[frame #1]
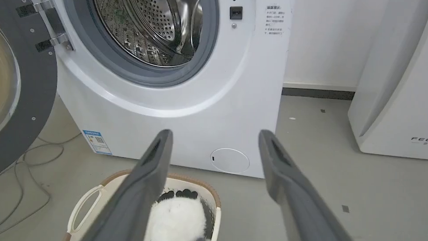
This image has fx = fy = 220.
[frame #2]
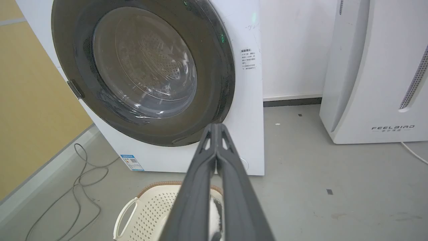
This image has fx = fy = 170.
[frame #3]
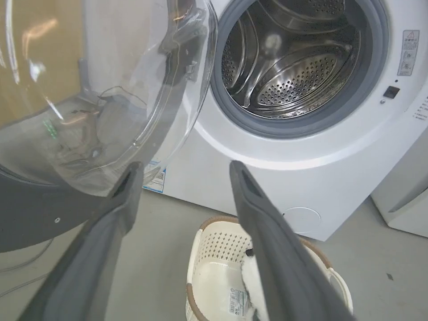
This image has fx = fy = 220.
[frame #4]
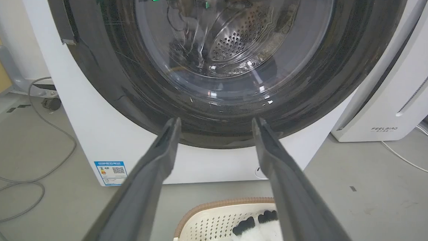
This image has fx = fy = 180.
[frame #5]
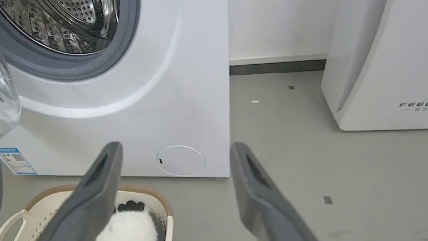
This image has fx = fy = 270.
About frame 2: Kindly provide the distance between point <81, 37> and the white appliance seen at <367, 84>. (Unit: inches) 32.8 inches
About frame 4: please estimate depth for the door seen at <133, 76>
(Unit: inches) 11.6 inches
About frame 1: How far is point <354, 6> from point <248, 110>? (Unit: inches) 23.7 inches
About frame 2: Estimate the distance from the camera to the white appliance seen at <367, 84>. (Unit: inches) 19.8 inches
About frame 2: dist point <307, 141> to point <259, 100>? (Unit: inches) 18.5 inches
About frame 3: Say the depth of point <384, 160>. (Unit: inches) 20.6 inches
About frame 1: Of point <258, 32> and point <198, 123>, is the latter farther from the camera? yes
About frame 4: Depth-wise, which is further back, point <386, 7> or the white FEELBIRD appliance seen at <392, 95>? the white FEELBIRD appliance seen at <392, 95>
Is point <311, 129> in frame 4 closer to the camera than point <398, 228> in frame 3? yes
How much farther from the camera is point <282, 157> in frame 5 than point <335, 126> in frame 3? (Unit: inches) 9.2 inches
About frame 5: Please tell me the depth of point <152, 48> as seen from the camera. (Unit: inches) 18.4 inches
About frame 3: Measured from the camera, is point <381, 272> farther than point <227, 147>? yes
